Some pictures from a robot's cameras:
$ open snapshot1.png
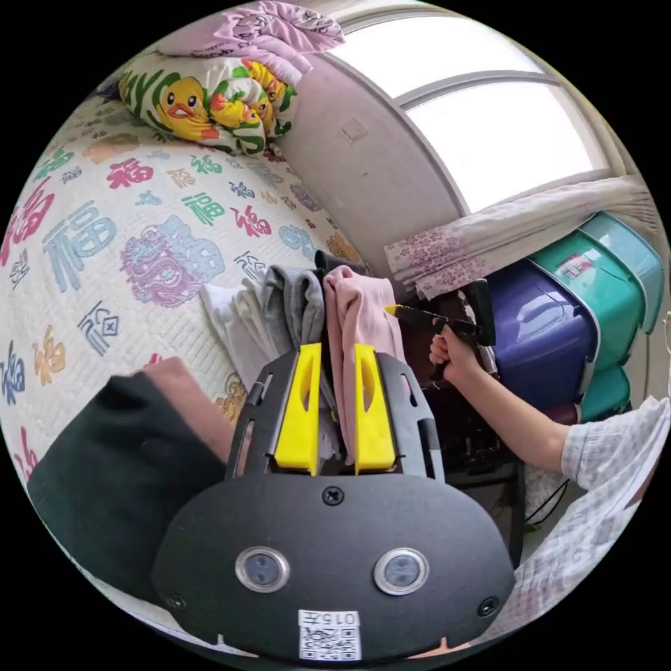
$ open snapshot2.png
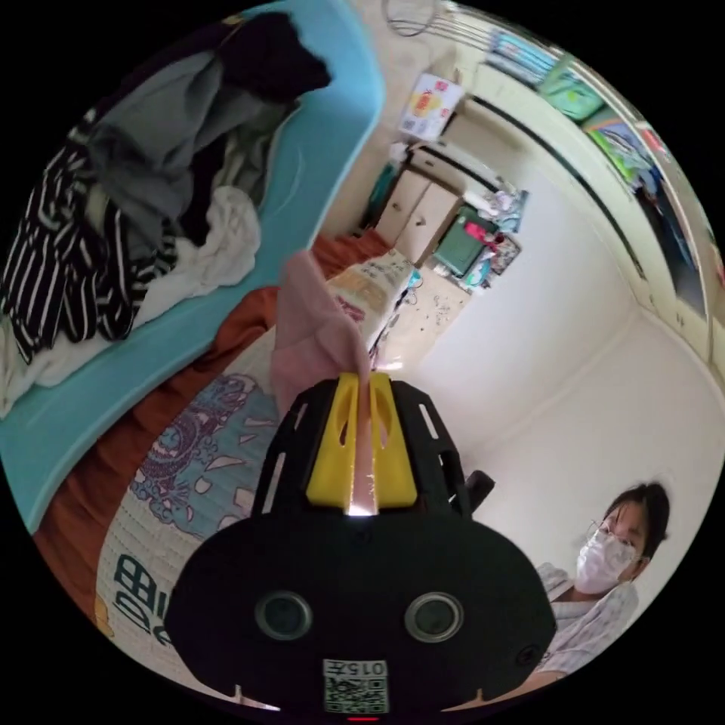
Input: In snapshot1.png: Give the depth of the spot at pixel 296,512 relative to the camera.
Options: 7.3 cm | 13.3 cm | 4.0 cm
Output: 4.0 cm
